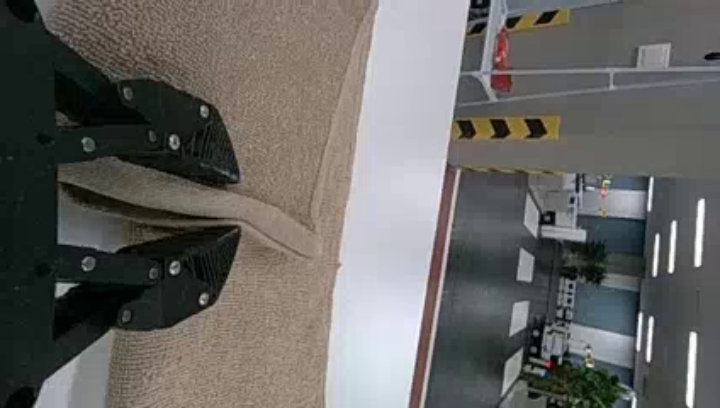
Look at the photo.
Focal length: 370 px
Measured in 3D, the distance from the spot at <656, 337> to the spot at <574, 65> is 10.24 m.
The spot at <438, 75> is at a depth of 0.46 m.
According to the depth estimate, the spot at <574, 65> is 1.91 m from the camera.
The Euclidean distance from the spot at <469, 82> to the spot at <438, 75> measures 1.83 m.
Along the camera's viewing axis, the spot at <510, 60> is 2.09 m out.
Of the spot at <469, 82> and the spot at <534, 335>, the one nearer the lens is the spot at <469, 82>.
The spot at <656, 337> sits 9.05 m from the camera.
